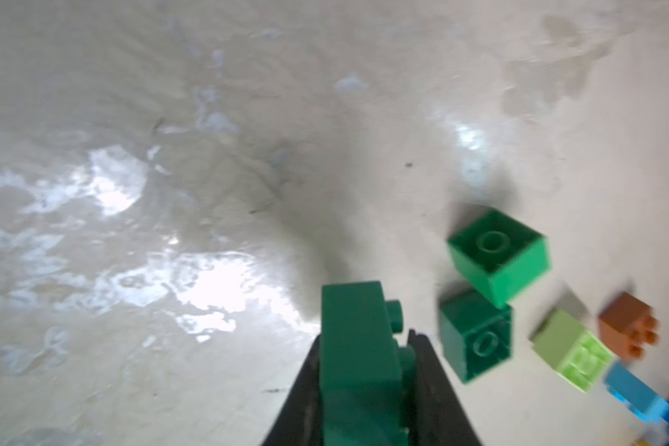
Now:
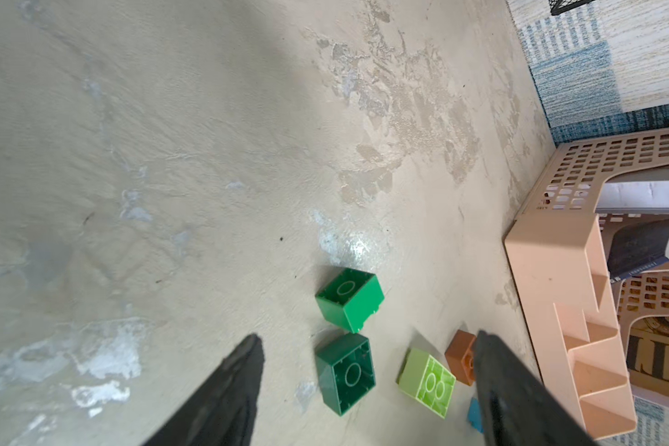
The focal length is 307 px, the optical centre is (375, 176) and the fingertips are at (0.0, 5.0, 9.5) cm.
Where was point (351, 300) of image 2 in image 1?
[503, 269]
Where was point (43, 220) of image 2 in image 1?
[103, 127]
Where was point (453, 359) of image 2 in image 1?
[609, 327]
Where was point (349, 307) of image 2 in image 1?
[499, 278]
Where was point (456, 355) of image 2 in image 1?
[616, 325]
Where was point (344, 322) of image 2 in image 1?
[486, 289]
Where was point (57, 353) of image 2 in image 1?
[154, 282]
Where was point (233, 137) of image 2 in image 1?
out of view
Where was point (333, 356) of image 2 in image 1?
[463, 320]
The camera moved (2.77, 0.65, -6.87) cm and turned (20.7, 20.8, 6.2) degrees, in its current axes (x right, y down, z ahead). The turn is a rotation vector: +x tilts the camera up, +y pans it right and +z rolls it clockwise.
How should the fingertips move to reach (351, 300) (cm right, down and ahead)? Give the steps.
Same point in image 1: (503, 269)
Lens distortion: small
With the camera's turn undone = (503, 269) rotated by (-20.7, -20.8, -6.2) degrees = (412, 385)
Disparity in y = 385 − 300 = 85 px
Pixels from centre = 385 − 176 = 209 px
Depth = (focal length × move down − pixels from centre × move ahead) ÷ disparity = (307 × 0.65 − 209 × (-6.87)) ÷ 85 = (199.55 − (-1435.83)) ÷ 85 = 1635.38 ÷ 85 = 19.2 cm
Right of the camera ≈ -1.5 cm
Down from the camera ≈ 7.3 cm
Offset = (right, down, depth) − fingertips = (-1.5, 7.3, 19.2) − (0.0, 5.0, 9.5) = (-1.5, 2.3, 9.7) cm
Between the fingers? no
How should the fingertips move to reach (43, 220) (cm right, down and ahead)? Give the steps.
Same point in image 1: (103, 127)
Lens distortion: small
With the camera's turn undone = (103, 127) rotated by (-20.7, -20.8, -6.2) degrees = (-228, 304)
Disparity in x = -228 − 43 = -271 px
Pixels from centre = -228 − 375 = -603 px
Depth = (focal length × move right − pixels from centre × move ahead) ÷ disparity = (307 × 2.77 − (-603) × (-6.87)) ÷ (-271) = (850.39 − 4142.61) ÷ (-271) = -3292.22 ÷ (-271) = 12.1 cm
Right of the camera ≈ -13.2 cm
Down from the camera ≈ 1.6 cm
Offset = (right, down, depth) − fingertips = (-13.2, 1.6, 12.1) − (0.0, 5.0, 9.5) = (-13.2, -3.4, 2.6) cm
Between the fingers? no
